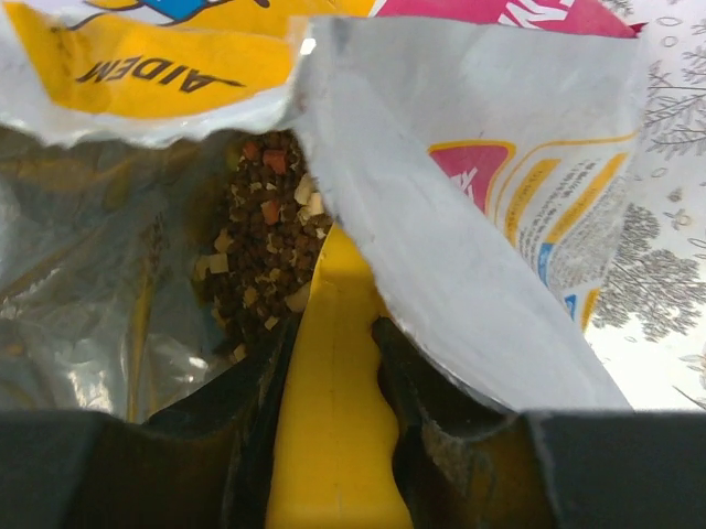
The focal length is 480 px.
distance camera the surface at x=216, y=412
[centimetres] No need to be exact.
about 8cm

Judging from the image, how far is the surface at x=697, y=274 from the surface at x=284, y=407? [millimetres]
about 264mm

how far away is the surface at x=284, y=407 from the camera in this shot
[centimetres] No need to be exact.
about 9cm

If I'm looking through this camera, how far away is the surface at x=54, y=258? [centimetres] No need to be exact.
about 15cm

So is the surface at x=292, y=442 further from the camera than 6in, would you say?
no

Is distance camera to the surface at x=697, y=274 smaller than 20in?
yes

